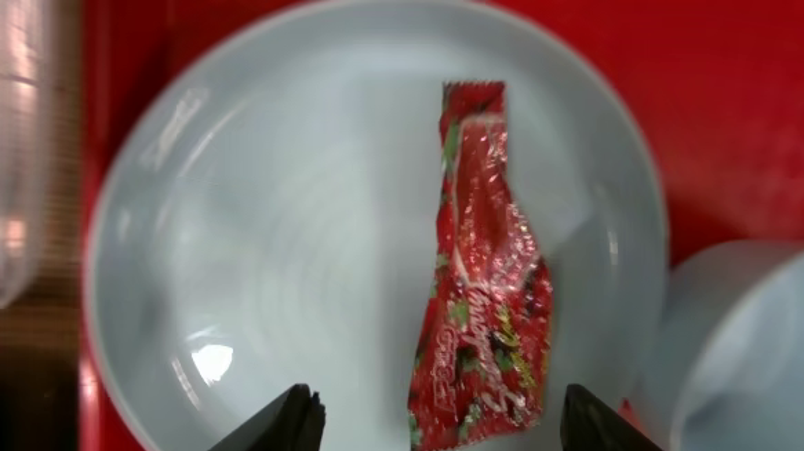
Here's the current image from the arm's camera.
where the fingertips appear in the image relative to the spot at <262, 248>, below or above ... Below
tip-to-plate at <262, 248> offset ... Left 2.3 in, up 0.3 in and forward 2.4 in
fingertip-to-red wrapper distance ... 2.4 in
